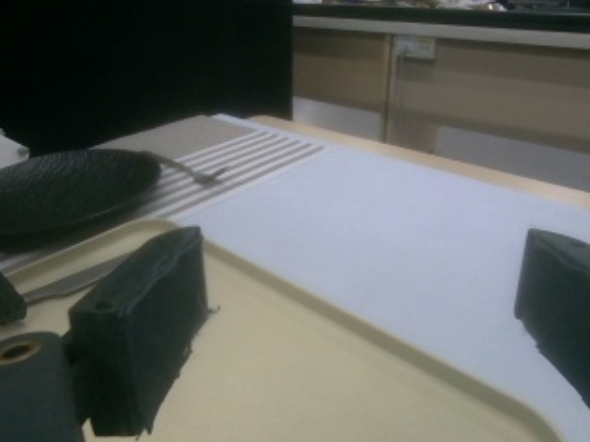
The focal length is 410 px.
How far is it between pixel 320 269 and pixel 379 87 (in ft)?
4.40

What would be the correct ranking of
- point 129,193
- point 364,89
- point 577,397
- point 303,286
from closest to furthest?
point 577,397 → point 303,286 → point 129,193 → point 364,89

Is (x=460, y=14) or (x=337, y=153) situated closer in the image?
(x=337, y=153)

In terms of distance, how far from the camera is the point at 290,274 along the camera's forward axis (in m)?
0.34

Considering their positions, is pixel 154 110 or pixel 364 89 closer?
pixel 154 110

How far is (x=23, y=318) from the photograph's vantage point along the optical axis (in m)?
0.30

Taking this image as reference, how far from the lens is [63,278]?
339mm

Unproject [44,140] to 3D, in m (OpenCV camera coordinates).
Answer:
(-0.395, -0.127, 0.675)

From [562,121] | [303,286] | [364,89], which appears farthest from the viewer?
[364,89]

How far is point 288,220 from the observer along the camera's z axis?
0.41 meters

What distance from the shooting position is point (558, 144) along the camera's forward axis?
129.1 cm

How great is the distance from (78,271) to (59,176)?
0.20 m

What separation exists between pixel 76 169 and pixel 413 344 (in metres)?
0.45

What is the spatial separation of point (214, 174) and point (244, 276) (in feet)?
0.67

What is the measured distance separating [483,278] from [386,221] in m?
0.11

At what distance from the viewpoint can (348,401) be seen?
0.23 m

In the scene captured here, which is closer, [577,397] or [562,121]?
[577,397]

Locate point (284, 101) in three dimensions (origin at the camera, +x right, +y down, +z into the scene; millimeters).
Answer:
(-27, -333, 1144)

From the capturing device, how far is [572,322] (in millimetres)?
79

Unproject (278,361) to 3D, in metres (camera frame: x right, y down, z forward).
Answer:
(-0.010, 0.089, 0.260)

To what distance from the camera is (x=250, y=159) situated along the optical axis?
1.800 ft

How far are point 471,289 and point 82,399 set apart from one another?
11.96 inches

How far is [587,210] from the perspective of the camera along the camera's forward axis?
0.41m
